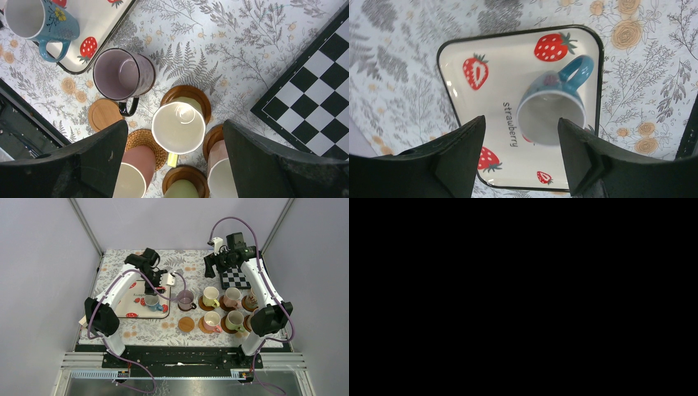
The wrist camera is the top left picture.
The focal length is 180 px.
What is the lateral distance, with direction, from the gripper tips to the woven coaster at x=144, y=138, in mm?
From here, 72 mm to the left.
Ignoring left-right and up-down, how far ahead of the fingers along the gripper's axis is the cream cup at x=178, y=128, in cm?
9.3 cm more.
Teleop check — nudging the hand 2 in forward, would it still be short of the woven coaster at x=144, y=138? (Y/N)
Y
